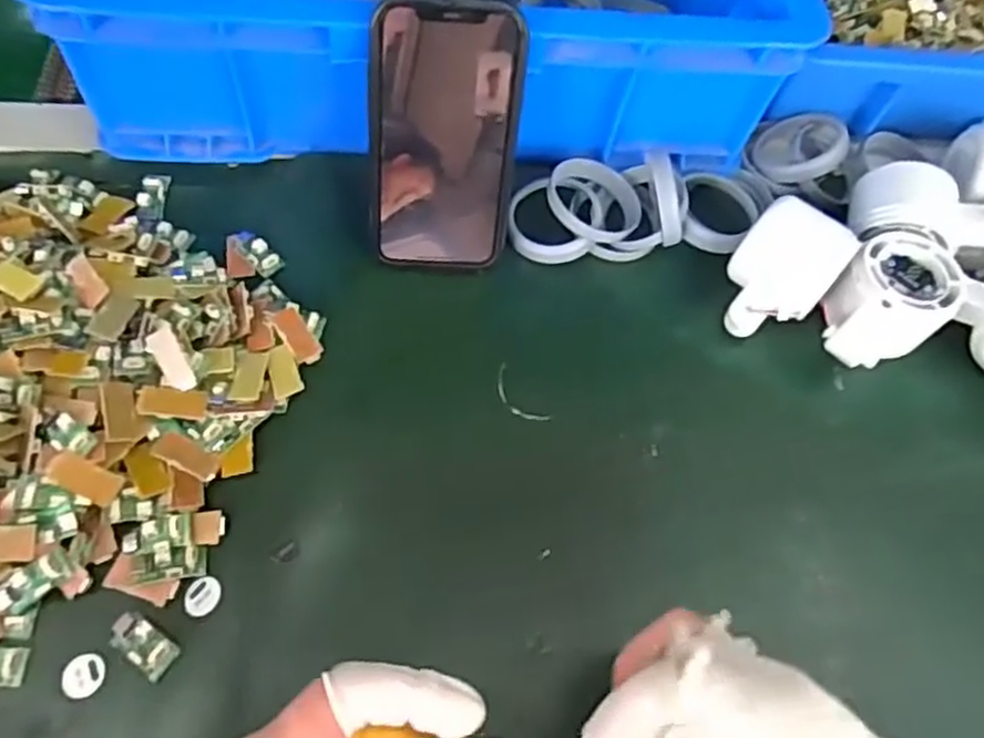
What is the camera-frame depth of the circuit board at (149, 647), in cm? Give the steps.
Edges: (115, 620), (169, 668)
Physical size across the line of sight ≈ 3.1 cm
Size in the image = √((169 - 115)² + (668 - 620)²) = 72 px
Focal length ≈ 750 px
Depth = focal length × physical size / size in the image = 750 × 3.1 / 72 = 32.3 cm
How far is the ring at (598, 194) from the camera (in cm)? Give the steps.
Edges: (548, 201), (640, 202)
Physical size across the line of sight ≈ 5.6 cm
Size in the image = √((640 - 548)² + (202 - 201)²) = 92 px
Depth = focal length × physical size / size in the image = 750 × 5.6 / 92 = 45.7 cm
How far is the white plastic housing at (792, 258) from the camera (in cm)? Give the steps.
Edges: (823, 212), (730, 334)
Physical size across the line of sight ≈ 8.8 cm
Size in the image = √((823 - 730)² + (334 - 212)²) = 153 px
Depth = focal length × physical size / size in the image = 750 × 8.8 / 153 = 43.1 cm
